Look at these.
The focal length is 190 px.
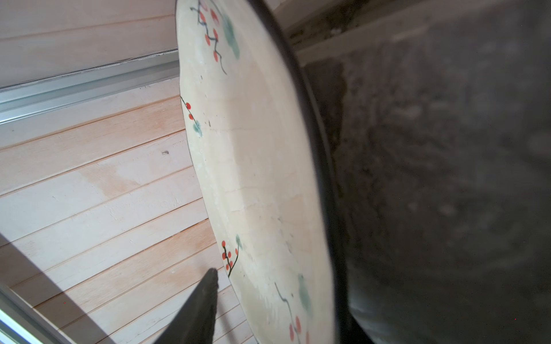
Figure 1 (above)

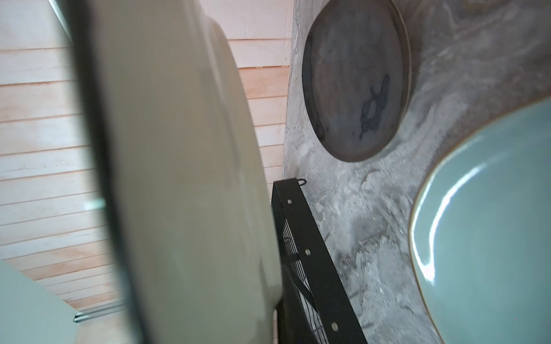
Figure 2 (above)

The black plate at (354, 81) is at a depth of 21.7 cm.
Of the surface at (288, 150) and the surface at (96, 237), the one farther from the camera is the surface at (96, 237).
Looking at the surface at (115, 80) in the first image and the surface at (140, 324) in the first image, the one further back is the surface at (140, 324) in the first image.
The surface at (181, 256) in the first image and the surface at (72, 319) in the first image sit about 21.5 cm from each other.
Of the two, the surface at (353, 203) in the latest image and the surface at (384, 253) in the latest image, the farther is the surface at (353, 203) in the latest image.
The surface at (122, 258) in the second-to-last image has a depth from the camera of 37.8 cm.
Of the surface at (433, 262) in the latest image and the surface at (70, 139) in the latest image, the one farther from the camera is the surface at (70, 139) in the latest image.
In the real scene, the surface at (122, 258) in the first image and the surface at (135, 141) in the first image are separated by 22.2 cm, point to point.
